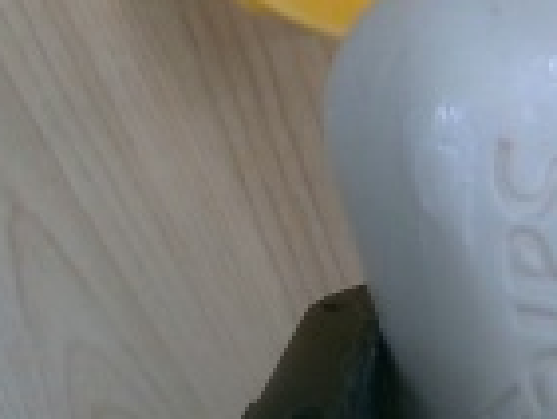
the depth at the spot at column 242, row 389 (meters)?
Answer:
0.194 meters.
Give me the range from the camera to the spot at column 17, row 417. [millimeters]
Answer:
202 millimeters.
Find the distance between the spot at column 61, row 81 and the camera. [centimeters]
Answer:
20.3 centimeters.
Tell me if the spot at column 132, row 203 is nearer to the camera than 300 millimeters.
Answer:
Yes.
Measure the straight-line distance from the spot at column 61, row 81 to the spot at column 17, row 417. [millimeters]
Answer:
73 millimeters.
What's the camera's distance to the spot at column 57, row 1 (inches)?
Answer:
8.0 inches.
